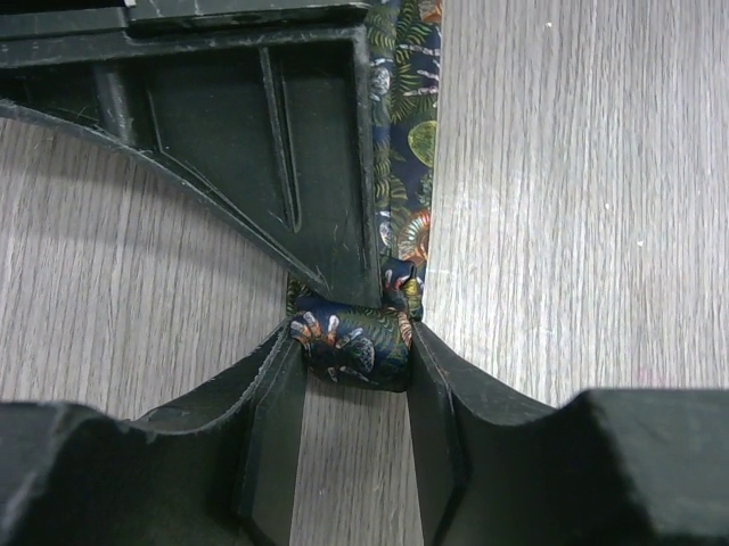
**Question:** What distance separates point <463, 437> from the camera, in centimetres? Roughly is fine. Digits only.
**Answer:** 7

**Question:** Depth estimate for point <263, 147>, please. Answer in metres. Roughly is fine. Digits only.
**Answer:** 0.12

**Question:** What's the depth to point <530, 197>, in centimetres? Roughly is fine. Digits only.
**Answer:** 16

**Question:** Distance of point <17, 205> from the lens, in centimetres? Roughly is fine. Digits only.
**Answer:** 15

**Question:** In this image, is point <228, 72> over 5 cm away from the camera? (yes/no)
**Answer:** yes

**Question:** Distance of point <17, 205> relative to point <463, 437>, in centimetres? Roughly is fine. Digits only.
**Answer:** 16

